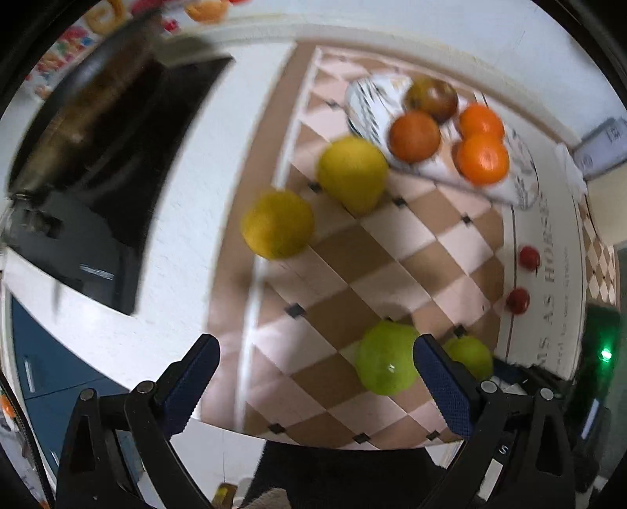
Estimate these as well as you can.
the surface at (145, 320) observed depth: 8 inches
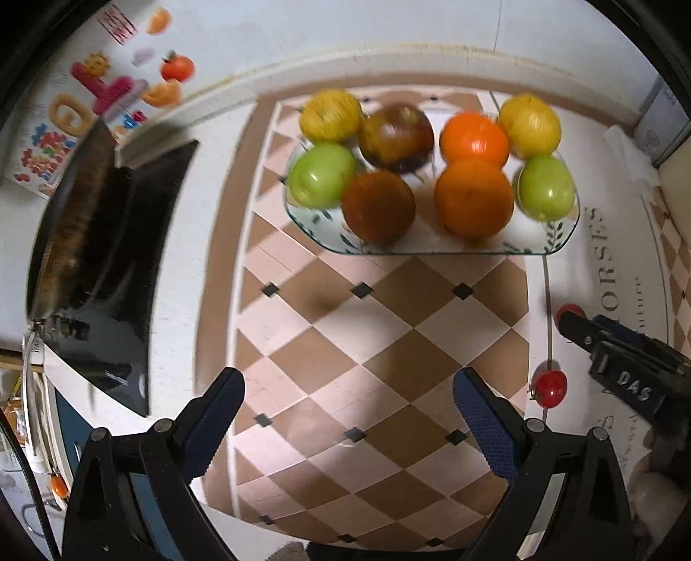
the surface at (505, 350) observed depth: 7 inches
